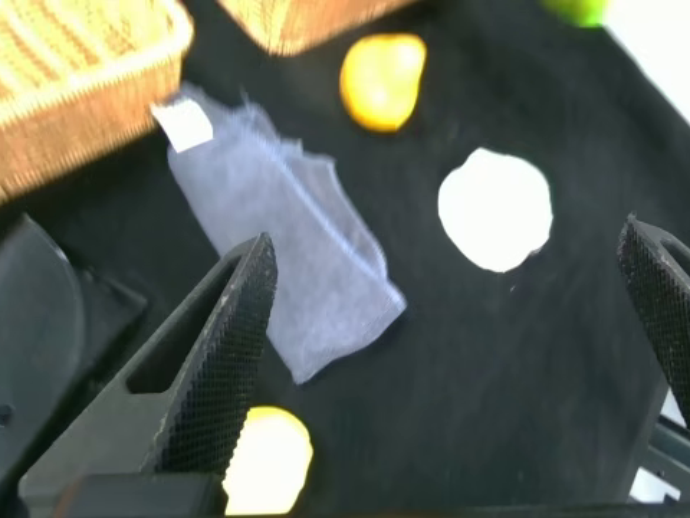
Which side of the image is free of the white tag @ (183,121), right or left? right
If you resized a life-size image of the yellow lemon-like fruit @ (384,59) to match the actual dimensions of the white tag @ (183,121), would you be shrinking it? yes
If a cursor that belongs on the white tag @ (183,121) sat on the yellow lemon-like fruit @ (384,59) instead, which way would it be off, right or left? right
